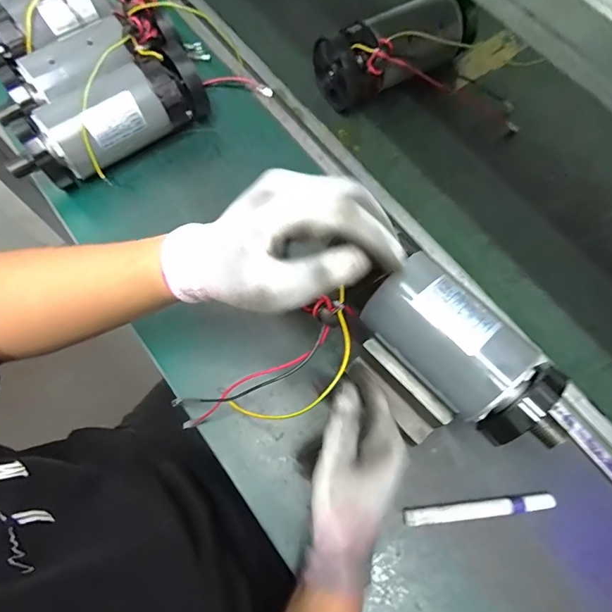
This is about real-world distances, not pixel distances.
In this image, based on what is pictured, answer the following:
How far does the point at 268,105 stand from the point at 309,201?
16.55 inches

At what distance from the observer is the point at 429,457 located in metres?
0.401

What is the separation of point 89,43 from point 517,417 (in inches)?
24.61

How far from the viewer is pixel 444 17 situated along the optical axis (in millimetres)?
560

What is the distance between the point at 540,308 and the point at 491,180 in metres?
0.207

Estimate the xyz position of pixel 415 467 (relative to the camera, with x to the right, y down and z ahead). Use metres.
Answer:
(0.112, 0.163, 0.398)

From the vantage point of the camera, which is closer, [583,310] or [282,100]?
[583,310]

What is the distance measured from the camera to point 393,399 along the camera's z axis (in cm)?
38.7

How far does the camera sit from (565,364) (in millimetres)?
432

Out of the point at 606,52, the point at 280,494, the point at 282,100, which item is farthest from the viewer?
the point at 282,100

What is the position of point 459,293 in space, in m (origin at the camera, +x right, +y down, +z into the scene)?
(0.122, -0.009, 0.320)

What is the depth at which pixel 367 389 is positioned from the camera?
1.106 feet

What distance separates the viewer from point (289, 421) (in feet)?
1.382

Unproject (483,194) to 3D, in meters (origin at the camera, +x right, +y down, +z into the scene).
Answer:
(0.249, -0.154, 0.574)

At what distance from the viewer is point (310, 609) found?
11.19 inches

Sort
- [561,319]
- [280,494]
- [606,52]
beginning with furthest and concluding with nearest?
1. [561,319]
2. [280,494]
3. [606,52]

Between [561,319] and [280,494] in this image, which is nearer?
[280,494]

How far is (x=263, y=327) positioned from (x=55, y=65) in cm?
40.4

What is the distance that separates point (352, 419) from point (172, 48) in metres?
0.495

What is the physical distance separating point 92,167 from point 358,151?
1.089 ft

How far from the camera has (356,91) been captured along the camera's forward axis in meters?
0.552

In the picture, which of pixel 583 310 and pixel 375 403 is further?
pixel 583 310

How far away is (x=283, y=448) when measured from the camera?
41.4cm
